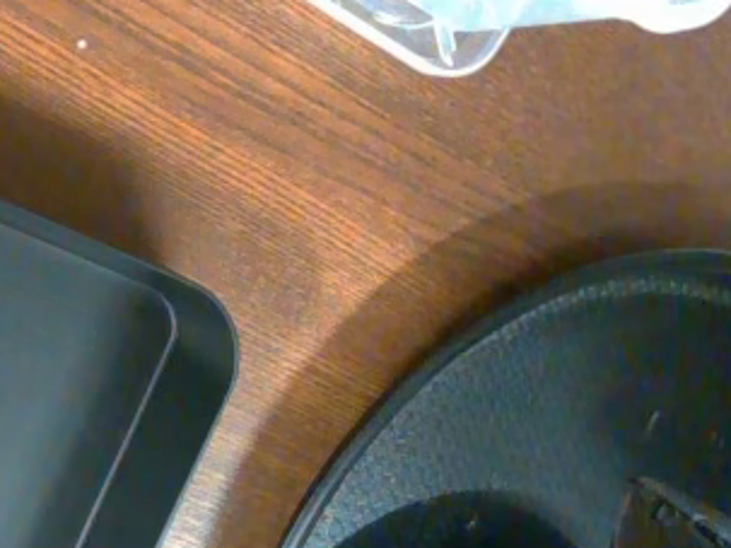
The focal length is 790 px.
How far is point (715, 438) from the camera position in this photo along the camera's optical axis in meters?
0.379

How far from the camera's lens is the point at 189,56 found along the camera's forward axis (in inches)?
9.89

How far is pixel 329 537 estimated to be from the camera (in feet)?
0.981

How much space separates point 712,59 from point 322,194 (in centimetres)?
18.6

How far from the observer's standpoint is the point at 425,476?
1.029ft

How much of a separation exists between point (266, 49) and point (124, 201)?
0.071 metres

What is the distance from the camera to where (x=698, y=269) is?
346mm

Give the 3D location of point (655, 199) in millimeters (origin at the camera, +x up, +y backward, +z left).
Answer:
(32, -348, -118)

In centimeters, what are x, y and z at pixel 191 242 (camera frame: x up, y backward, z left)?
(1.1, -26.1, 5.9)

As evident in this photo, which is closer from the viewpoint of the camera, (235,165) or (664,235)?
(235,165)

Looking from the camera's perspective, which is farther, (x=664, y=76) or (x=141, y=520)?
(x=664, y=76)

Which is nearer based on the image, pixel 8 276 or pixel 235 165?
pixel 8 276

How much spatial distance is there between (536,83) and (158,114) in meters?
0.149

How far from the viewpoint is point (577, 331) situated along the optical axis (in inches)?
13.15

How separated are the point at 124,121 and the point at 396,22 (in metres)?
0.102

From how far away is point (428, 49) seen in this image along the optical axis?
0.935 feet

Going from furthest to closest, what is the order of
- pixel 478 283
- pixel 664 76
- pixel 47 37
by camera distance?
1. pixel 664 76
2. pixel 478 283
3. pixel 47 37

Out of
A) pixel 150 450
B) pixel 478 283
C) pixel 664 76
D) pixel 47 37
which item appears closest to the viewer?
pixel 47 37

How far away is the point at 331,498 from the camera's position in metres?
0.295

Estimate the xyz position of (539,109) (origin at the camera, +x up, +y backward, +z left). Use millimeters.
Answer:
(64, -315, -66)

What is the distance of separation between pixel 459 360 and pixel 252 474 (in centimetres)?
9.0

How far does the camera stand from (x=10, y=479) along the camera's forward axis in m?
0.244

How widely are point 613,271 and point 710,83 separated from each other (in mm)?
95
